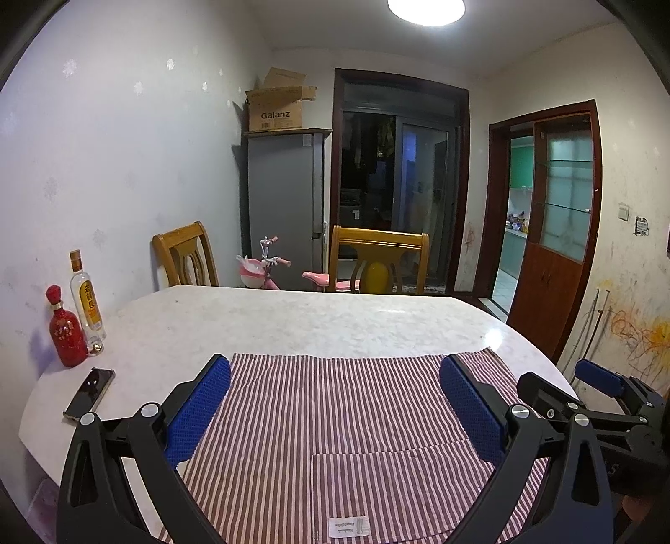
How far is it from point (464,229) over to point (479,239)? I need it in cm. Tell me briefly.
Going straight from point (464,229) to point (479,239) covers 24.8 centimetres.
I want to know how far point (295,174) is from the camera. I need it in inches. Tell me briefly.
The distance between the lens and point (295,174) is 69.6 inches.
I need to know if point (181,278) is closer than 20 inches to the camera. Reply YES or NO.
NO
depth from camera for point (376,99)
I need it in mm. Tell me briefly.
From where the picture was taken, point (376,99) is about 2254 millimetres away.
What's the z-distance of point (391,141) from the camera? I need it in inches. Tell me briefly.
From where the picture was taken, point (391,141) is about 96.2 inches away.
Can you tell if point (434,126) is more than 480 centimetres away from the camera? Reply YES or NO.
NO
